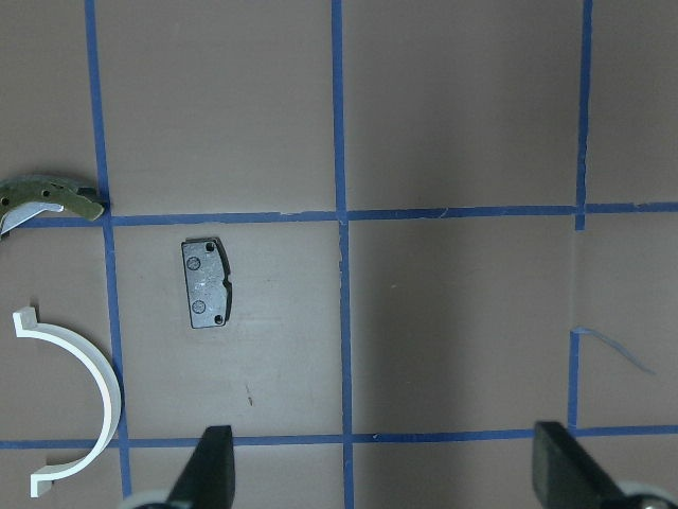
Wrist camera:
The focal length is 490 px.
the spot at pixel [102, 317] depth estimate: 51.2 centimeters.
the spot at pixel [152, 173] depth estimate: 49.5 centimeters.
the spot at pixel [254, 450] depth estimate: 52.9 centimeters.
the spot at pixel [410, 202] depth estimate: 49.8 centimeters.
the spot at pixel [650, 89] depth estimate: 48.5 centimeters.
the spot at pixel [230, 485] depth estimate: 14.1 centimeters.
